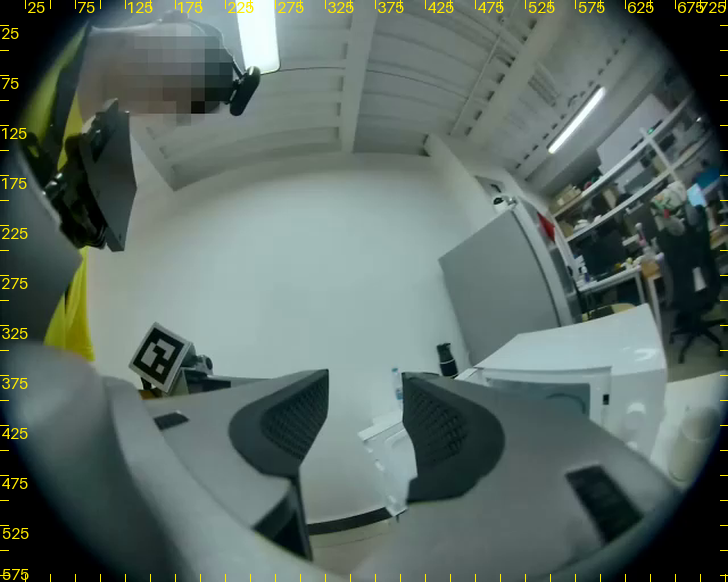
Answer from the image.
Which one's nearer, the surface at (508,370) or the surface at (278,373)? The surface at (508,370) is nearer the lens.
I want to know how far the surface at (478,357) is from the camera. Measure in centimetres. Close to 78.6 centimeters.
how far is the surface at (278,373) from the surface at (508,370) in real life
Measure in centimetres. Around 90.8 centimeters.
